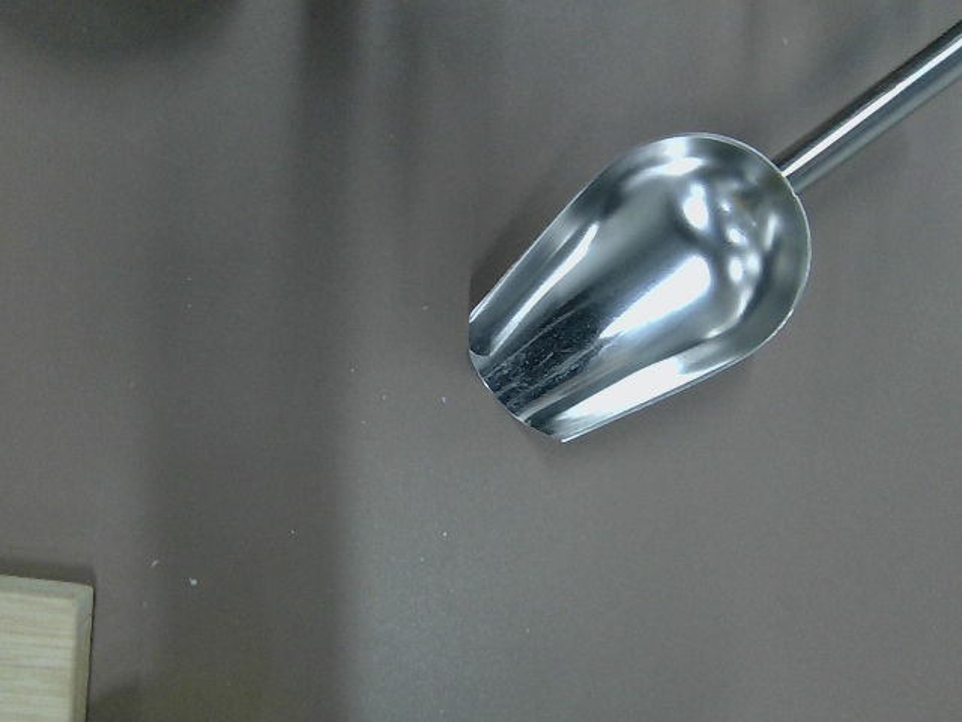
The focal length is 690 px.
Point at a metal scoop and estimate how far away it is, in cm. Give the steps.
Position in the image: (669, 269)
Edge pixels: (687, 134), (782, 323)
Size in the image = sqrt((782 - 687)^2 + (323 - 134)^2) = 212 px
True size: about 8.6 cm
Depth = focal length * true size / size in the image = 690 * 8.6 / 212 = 28.0 cm
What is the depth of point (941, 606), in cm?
33.9
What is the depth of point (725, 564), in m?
0.333
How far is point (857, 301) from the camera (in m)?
0.325
